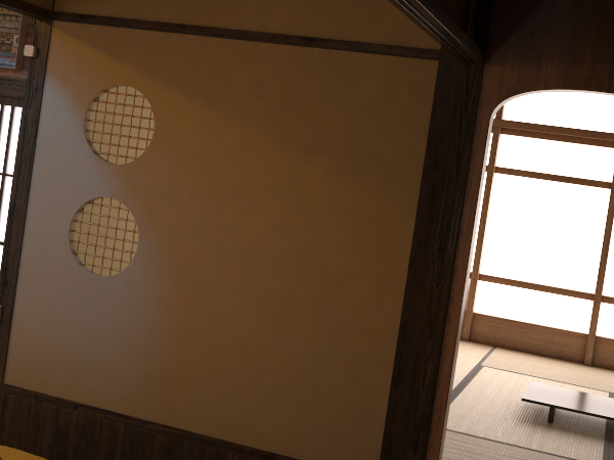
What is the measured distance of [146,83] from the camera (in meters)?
4.71

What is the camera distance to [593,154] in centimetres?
1200

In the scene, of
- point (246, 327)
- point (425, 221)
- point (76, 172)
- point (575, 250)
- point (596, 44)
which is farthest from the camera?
point (575, 250)

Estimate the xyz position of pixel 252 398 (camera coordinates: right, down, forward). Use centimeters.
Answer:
(-27, 83, 456)

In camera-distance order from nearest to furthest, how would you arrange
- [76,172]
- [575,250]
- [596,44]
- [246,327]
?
[596,44] < [246,327] < [76,172] < [575,250]

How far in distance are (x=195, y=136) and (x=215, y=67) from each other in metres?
0.36

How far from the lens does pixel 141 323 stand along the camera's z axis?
476 cm

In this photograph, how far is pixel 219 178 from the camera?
4.59 meters

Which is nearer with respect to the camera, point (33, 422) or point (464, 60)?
point (464, 60)

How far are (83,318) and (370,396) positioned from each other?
1.61 meters

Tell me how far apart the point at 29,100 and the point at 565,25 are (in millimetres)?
2842

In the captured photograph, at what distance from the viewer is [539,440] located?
17.8 feet

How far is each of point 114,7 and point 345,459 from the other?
8.53ft

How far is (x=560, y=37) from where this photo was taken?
13.2ft

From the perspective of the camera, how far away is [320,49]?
14.4ft

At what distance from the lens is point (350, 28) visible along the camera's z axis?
434 cm

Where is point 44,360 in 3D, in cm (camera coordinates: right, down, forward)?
(-141, 70, 496)

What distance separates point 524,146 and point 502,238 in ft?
4.22

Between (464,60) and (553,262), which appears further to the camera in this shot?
(553,262)

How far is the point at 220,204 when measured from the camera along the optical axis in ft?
15.1

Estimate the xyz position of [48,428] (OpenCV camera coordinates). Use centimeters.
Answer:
(-139, 107, 495)

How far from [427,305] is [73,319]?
1.93 m

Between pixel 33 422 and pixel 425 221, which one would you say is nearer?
pixel 425 221
